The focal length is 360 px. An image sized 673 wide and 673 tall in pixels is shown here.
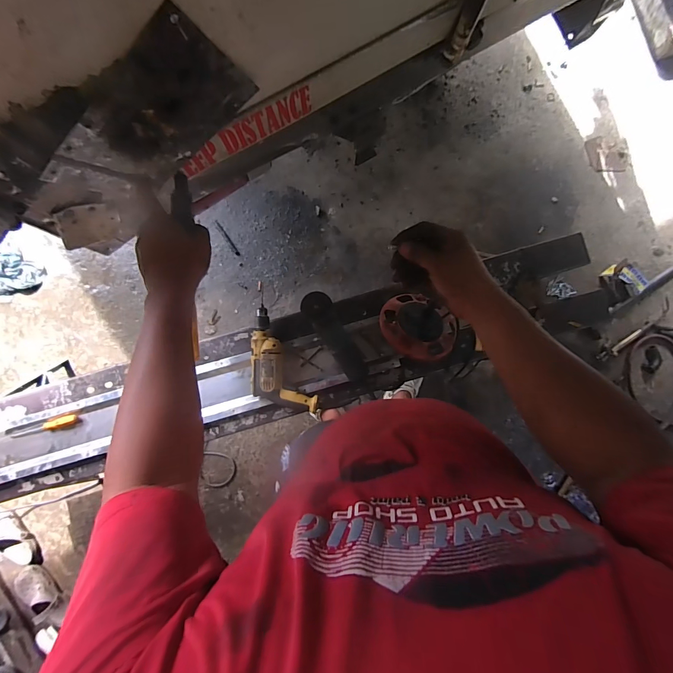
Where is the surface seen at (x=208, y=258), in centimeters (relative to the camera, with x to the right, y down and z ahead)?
(-17.5, -10.7, 49.2)

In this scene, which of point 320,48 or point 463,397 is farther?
point 463,397

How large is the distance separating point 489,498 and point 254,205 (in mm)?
1425

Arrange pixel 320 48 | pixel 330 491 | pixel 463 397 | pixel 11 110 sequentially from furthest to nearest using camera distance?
pixel 463 397
pixel 320 48
pixel 11 110
pixel 330 491

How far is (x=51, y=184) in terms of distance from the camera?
466mm

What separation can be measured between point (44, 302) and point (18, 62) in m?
1.38

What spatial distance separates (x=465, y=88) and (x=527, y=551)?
5.686ft

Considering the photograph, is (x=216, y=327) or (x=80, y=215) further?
(x=216, y=327)

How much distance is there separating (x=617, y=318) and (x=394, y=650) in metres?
1.74

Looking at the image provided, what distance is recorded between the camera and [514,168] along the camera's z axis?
1473 mm

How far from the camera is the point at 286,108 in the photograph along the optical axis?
1.842 ft

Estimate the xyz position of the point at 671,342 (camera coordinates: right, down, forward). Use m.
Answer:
(1.371, 0.023, 1.473)

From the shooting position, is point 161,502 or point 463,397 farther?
point 463,397

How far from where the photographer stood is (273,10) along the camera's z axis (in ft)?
1.34

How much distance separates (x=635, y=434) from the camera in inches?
14.28

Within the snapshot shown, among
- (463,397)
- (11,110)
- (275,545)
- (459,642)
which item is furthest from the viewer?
(463,397)

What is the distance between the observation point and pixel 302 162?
1.47 metres

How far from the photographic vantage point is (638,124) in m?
1.45

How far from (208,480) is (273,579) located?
134.0cm

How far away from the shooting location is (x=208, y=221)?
4.750 ft

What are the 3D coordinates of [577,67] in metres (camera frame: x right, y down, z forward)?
(0.975, -1.085, 1.455)

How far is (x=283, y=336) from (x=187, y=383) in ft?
1.76

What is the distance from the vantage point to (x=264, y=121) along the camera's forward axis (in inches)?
22.31
